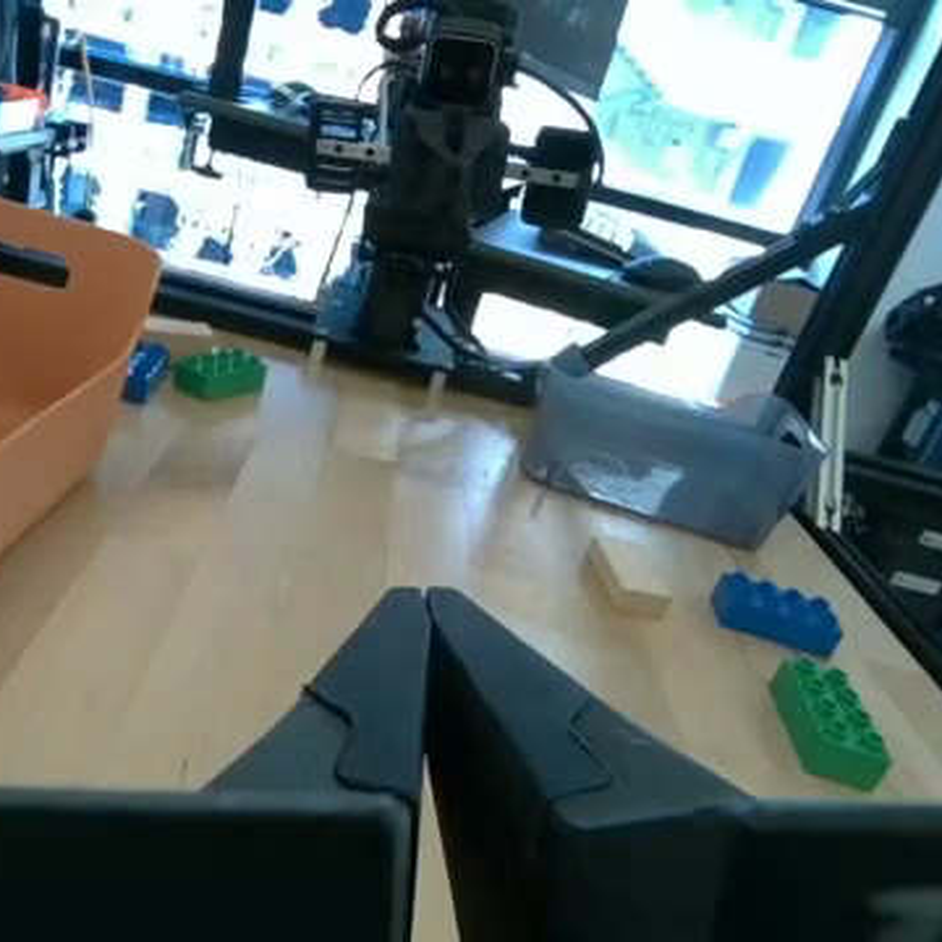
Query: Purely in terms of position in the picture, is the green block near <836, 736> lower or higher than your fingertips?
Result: Lower
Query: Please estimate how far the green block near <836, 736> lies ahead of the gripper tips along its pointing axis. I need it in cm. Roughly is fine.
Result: About 22 cm
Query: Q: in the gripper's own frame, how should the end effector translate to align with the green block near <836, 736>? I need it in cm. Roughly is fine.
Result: 21 cm to the right / 18 cm down
